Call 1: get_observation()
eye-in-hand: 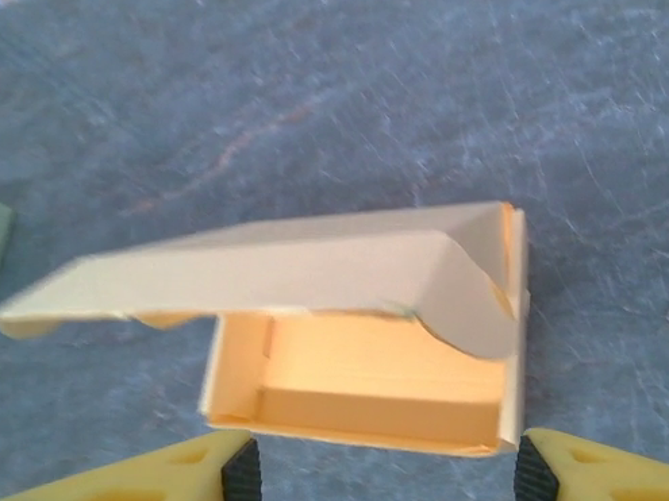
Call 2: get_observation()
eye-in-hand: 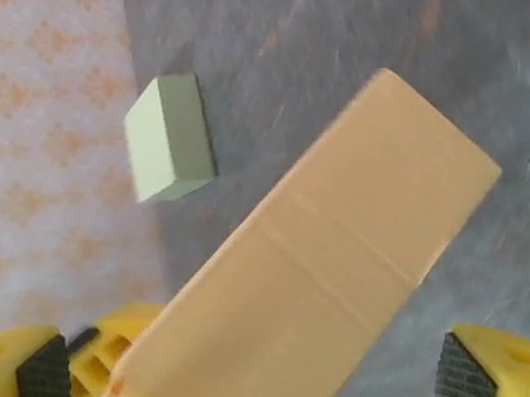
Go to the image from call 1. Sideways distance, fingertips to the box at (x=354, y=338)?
0.7 inches left
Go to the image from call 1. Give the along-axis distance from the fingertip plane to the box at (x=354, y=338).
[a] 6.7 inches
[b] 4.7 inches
a
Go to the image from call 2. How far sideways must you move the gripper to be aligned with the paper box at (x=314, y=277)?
0.6 inches right
